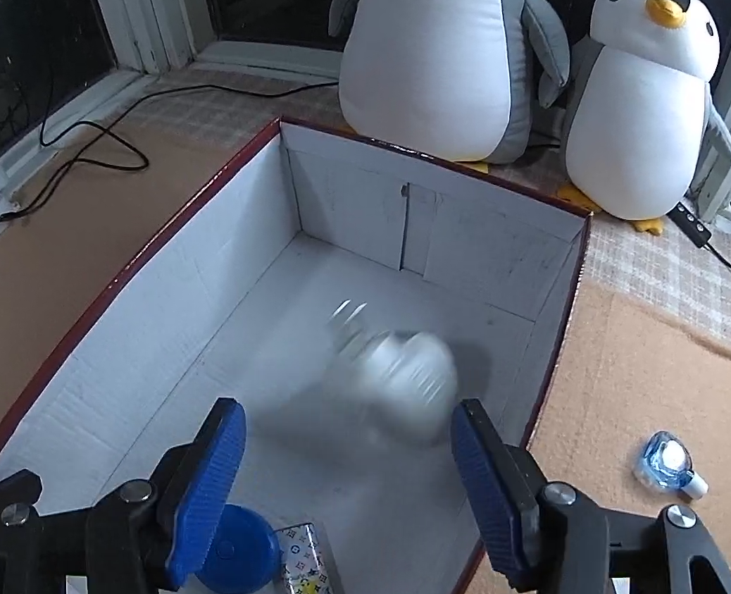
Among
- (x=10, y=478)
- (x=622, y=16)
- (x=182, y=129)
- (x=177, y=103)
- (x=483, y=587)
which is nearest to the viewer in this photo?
(x=10, y=478)

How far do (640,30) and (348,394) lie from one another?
0.323 metres

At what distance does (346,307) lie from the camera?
28.8 centimetres

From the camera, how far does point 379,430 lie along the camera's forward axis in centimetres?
24.0

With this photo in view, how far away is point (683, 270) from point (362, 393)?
0.296 meters

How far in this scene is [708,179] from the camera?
0.321m

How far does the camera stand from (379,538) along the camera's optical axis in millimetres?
204

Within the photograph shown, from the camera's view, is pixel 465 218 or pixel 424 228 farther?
pixel 424 228

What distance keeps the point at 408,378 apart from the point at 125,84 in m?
0.570

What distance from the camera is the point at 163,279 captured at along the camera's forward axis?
0.683ft

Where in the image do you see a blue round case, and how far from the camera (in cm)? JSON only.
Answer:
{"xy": [236, 553], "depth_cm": 18.6}

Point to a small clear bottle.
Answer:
[670,461]

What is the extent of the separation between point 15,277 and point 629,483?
0.521 m

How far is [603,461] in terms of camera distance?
8.76 inches

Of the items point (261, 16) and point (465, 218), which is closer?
point (465, 218)

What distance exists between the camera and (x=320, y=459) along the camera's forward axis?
9.07 inches

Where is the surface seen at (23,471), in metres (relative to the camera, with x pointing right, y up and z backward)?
(-0.160, -0.083, -0.146)

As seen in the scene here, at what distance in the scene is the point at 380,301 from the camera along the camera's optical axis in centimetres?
29.0

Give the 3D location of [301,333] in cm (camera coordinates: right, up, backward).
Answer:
(-4.1, -2.4, -27.7)
